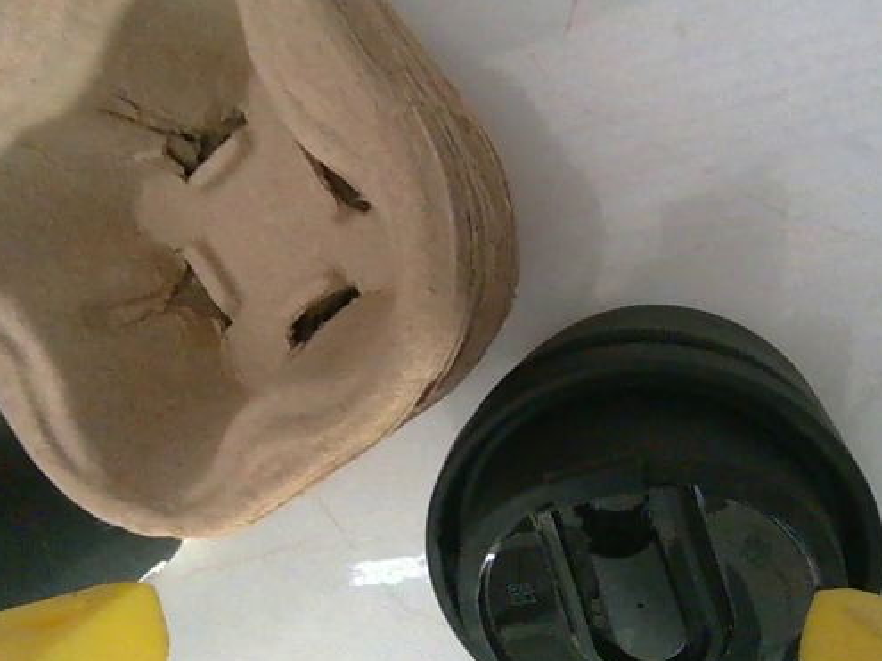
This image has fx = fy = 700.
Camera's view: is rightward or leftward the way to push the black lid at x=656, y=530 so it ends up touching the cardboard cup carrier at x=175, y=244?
leftward
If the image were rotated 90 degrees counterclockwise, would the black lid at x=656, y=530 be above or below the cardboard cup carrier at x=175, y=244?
above
